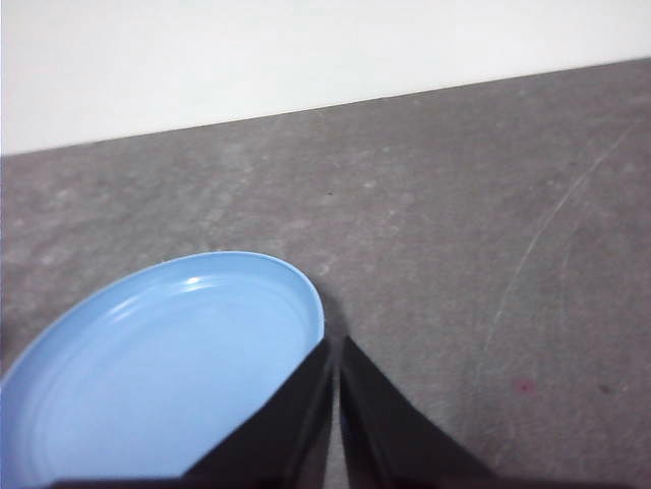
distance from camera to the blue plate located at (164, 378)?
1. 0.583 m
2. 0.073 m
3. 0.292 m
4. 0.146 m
3.
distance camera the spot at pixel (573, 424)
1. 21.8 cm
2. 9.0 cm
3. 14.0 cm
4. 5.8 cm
1.
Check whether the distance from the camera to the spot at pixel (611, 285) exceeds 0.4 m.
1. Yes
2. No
2.
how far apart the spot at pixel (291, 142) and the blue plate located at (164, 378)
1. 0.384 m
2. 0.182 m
1.
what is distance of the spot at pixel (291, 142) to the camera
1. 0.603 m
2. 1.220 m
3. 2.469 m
1.
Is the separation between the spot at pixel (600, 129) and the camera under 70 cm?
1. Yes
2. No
1.
